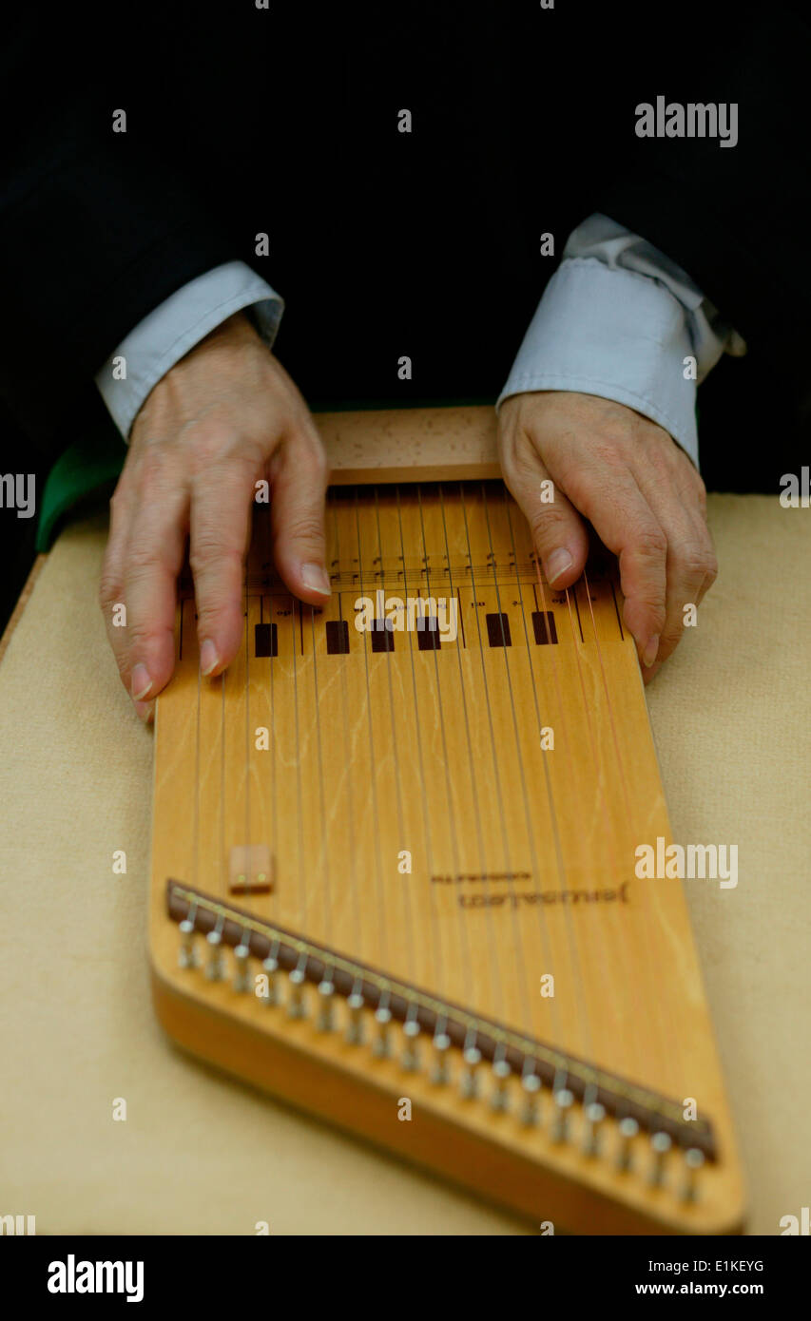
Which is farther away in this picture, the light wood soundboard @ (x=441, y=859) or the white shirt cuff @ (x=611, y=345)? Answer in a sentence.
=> Of the light wood soundboard @ (x=441, y=859) and the white shirt cuff @ (x=611, y=345), the more distant from the viewpoint is the white shirt cuff.
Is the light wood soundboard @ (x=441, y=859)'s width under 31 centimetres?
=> yes
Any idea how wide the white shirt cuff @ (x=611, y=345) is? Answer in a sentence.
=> From the image, the width of the white shirt cuff @ (x=611, y=345) is estimated at 8.5 centimetres.
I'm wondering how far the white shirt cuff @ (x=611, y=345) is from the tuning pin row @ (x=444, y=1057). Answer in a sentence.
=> The tuning pin row @ (x=444, y=1057) and the white shirt cuff @ (x=611, y=345) are 35.7 centimetres apart.
